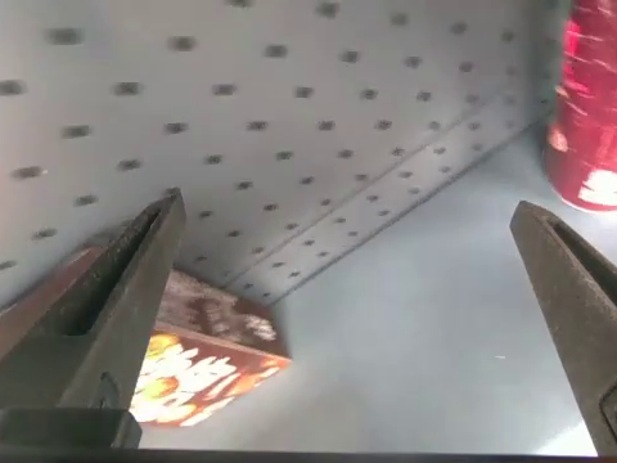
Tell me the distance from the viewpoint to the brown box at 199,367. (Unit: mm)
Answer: 229 millimeters
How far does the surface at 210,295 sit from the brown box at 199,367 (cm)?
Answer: 4.0 centimeters
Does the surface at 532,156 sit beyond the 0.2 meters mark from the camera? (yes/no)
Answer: yes
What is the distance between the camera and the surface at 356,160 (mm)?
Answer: 230 millimeters
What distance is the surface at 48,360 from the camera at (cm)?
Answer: 7.2 centimeters
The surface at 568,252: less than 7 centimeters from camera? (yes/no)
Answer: no
